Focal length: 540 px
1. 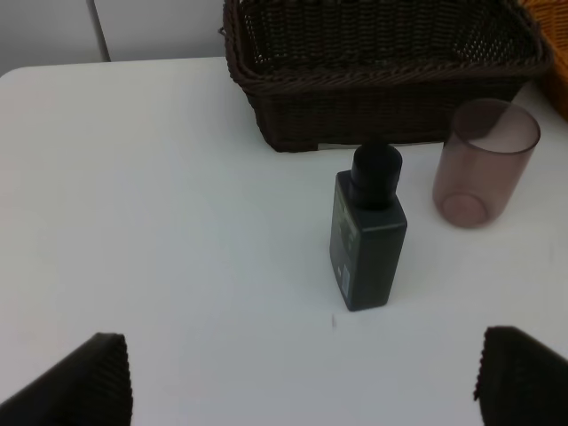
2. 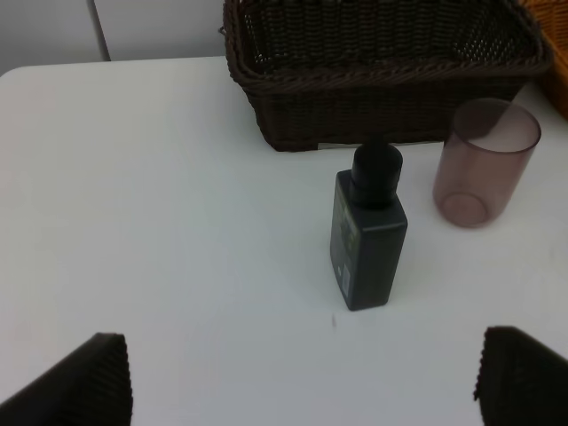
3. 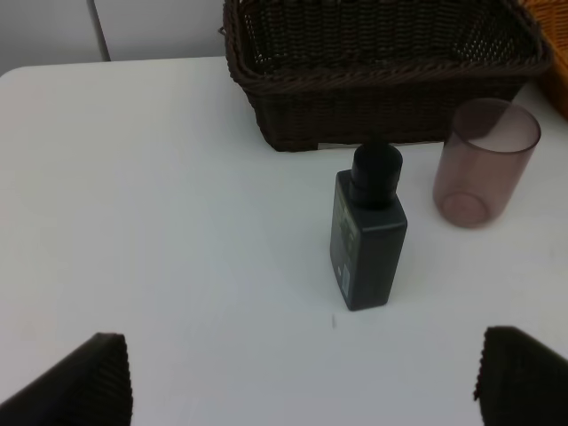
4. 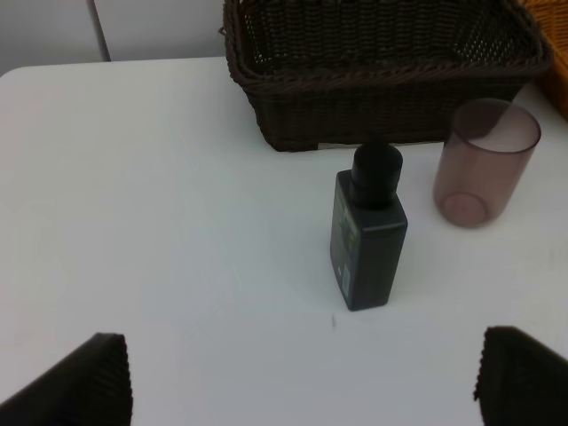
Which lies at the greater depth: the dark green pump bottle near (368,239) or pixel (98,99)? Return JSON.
{"estimate": "pixel (98,99)"}

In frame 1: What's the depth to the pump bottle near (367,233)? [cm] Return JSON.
{"estimate_cm": 35.6}

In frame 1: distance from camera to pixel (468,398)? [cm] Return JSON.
{"estimate_cm": 38.4}

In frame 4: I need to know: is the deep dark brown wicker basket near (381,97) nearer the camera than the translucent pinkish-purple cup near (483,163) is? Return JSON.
{"estimate": false}

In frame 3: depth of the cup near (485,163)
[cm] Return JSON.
{"estimate_cm": 42.1}

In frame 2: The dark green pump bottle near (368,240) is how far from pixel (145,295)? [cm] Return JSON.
{"estimate_cm": 19.5}

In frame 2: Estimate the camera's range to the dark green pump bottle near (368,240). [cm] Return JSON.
{"estimate_cm": 36.0}

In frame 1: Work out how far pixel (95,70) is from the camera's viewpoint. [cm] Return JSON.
{"estimate_cm": 65.3}

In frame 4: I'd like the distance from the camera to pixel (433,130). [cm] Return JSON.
{"estimate_cm": 54.2}

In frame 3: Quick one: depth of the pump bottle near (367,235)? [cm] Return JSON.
{"estimate_cm": 35.7}

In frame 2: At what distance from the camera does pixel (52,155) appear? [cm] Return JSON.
{"estimate_cm": 55.4}

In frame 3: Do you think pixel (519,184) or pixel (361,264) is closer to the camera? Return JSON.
{"estimate": "pixel (361,264)"}

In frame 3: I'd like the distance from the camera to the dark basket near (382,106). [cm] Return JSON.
{"estimate_cm": 50.3}

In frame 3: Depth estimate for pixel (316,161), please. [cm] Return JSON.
{"estimate_cm": 54.5}

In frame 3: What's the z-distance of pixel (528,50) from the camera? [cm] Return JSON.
{"estimate_cm": 49.6}

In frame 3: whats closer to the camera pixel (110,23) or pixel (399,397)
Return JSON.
{"estimate": "pixel (399,397)"}

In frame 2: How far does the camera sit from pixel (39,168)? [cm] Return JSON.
{"estimate_cm": 54.2}

